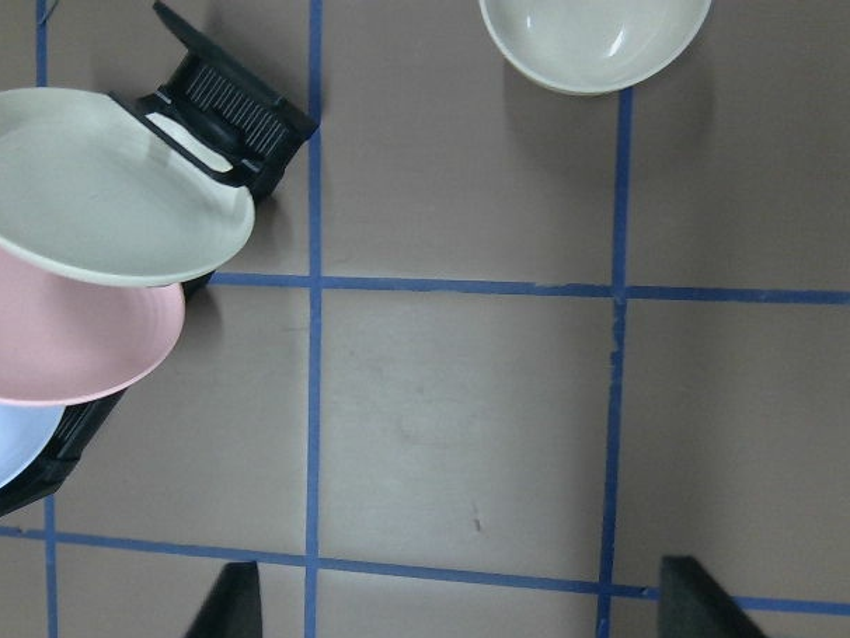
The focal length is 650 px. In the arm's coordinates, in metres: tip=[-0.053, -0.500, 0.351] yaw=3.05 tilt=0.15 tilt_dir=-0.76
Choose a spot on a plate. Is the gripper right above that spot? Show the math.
Plate: pixel (62, 178)
Spot straight below the gripper: (477, 399)
Error right in the picture ≈ -0.279 m
Error up in the picture ≈ 0.166 m
Picture right, in the arm's axes = (cos(yaw), sin(yaw)) = (cos(3.05), sin(3.05)) = (-0.996, 0.091)
Picture up, in the arm's axes = (-sin(yaw), cos(yaw)) = (-0.091, -0.996)
Move = error right × picture right + error up × picture up = -0.279 × (-0.996, 0.091) + 0.166 × (-0.091, -0.996) = (0.263, -0.191) m
Target = tip + move = (-0.053, -0.500) + (0.263, -0.191) = (0.210, -0.691) m
Distance to move = √(0.263² + (-0.191)²) = 0.325 m
Lined up (within 0.02 m)? 0.325 ≥ 0.02, so no
